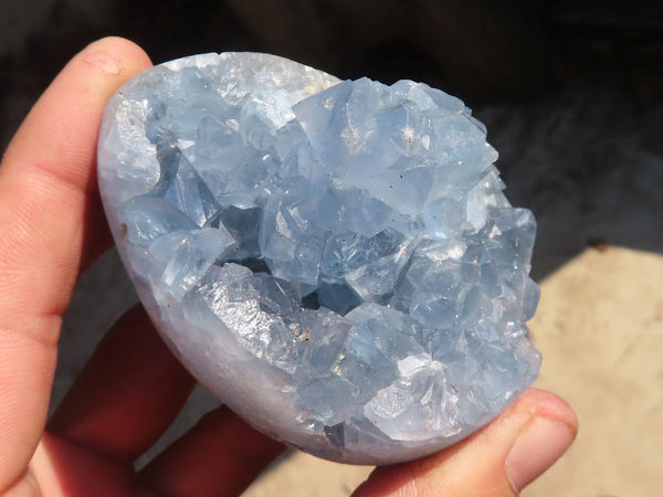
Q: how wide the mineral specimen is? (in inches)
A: around 2.3in
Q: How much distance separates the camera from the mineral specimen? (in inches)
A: around 7.3in
